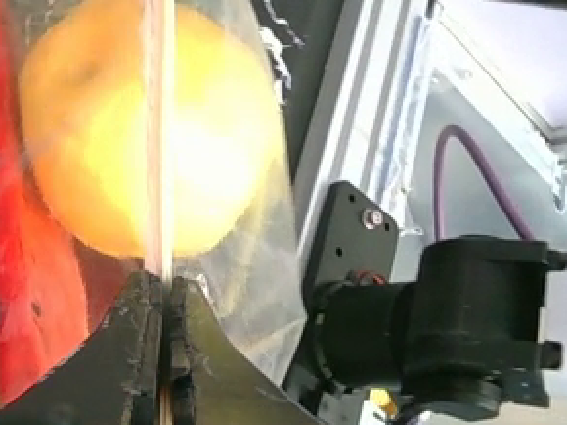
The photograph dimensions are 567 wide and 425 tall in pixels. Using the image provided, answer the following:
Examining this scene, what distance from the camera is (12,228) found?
191 mm

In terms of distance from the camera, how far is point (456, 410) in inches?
15.59

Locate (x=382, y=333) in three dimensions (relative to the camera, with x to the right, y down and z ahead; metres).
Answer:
(0.054, 0.067, 0.438)

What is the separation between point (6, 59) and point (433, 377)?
10.91 inches

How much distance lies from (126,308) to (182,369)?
0.085 feet

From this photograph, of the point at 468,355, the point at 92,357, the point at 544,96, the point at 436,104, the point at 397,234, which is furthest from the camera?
the point at 544,96

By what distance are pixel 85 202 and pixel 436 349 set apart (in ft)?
0.812

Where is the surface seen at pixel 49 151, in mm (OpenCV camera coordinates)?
(-62, -16, 195)

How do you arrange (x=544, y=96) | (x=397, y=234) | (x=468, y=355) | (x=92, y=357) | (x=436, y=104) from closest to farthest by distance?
1. (x=92, y=357)
2. (x=468, y=355)
3. (x=397, y=234)
4. (x=436, y=104)
5. (x=544, y=96)

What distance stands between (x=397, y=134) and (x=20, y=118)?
1.340ft

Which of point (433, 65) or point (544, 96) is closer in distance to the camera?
point (433, 65)

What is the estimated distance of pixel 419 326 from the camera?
403mm

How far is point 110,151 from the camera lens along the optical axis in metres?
0.188

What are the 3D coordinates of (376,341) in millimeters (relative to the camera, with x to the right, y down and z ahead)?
(51, 72, 440)

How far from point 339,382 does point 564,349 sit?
144 mm

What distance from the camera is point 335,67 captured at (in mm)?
549

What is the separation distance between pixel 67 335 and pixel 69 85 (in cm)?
6.7

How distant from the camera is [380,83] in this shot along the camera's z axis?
0.574 metres

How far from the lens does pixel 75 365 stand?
9.3cm

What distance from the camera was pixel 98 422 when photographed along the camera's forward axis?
0.076 meters

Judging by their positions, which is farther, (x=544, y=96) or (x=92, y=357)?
(x=544, y=96)

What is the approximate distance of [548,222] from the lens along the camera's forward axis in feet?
2.391

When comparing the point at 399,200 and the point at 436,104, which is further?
the point at 436,104
